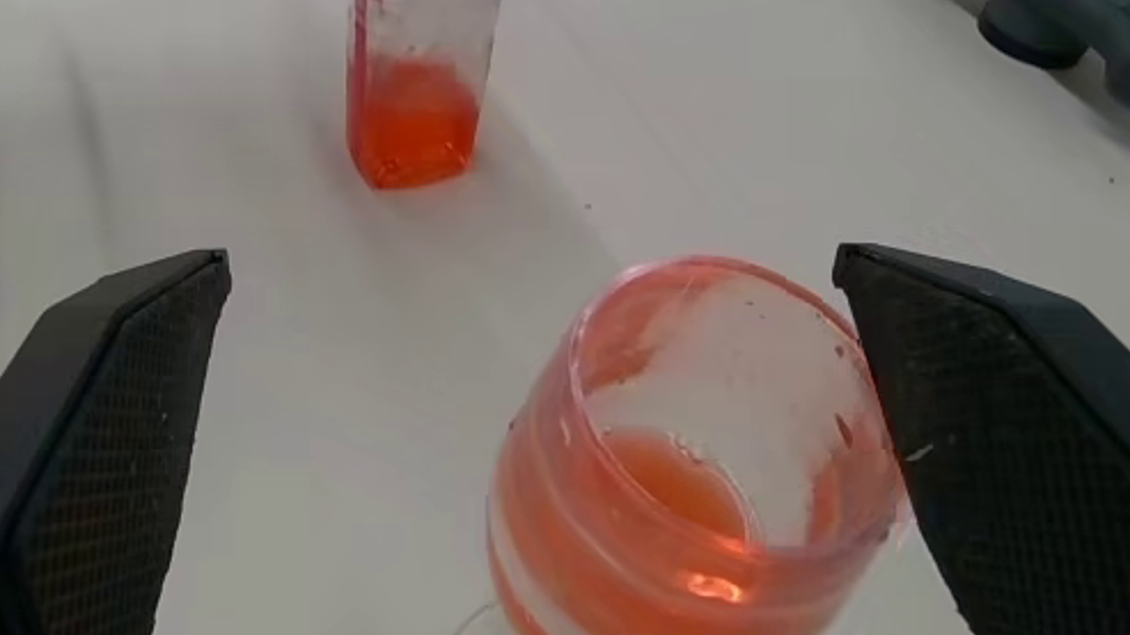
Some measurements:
Tell me how wide the little orange-red drink at (413, 129) is. Answer: 5.5 cm.
